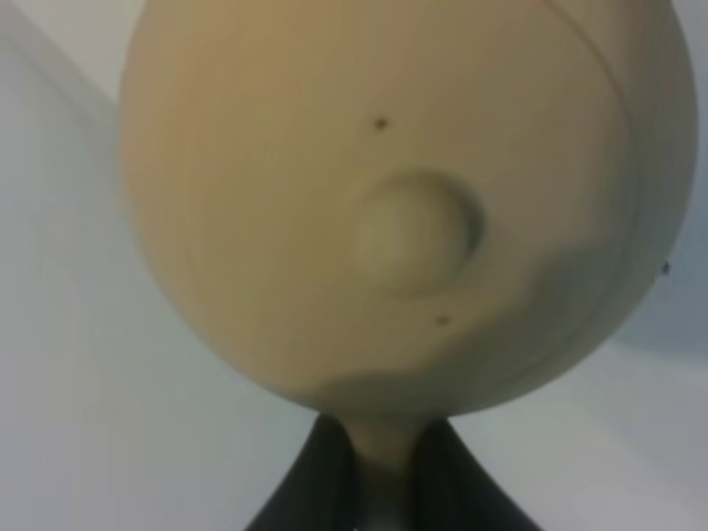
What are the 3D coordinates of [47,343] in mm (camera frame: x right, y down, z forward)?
(-145, 38, 322)

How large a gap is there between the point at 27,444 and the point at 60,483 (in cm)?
2.4

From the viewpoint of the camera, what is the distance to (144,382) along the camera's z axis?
335 millimetres

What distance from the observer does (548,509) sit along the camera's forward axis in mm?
307

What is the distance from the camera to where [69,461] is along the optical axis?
1.052ft

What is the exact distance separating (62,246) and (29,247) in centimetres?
1.5

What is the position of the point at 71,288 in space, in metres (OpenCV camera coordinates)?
(-0.138, 0.012, 0.331)

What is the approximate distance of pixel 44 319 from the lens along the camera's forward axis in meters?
0.324

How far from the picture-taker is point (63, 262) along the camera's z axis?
33.2 centimetres

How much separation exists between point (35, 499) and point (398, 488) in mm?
279

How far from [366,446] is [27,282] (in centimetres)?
27.7

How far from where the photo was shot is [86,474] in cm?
32.3

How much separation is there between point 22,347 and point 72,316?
2.5 centimetres

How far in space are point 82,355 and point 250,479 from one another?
10.4cm

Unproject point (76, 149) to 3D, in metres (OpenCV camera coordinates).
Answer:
(-0.139, -0.057, 0.342)

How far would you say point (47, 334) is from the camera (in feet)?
1.060

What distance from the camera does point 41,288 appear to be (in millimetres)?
326

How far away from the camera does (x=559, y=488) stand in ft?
0.977
